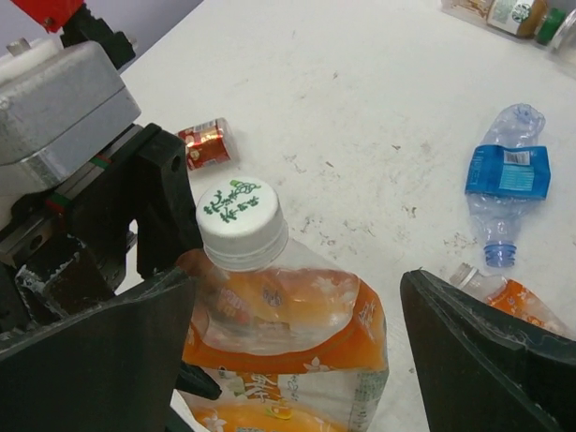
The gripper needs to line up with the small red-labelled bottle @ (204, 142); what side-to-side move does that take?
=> Left: 12.4 centimetres
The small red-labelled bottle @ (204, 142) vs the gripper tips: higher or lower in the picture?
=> Higher
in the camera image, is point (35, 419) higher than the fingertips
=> No
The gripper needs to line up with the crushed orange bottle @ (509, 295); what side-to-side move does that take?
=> Right: 20.6 centimetres
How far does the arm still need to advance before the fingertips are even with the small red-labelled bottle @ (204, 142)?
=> About 33.4 centimetres
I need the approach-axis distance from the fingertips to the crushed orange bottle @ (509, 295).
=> About 12.0 centimetres
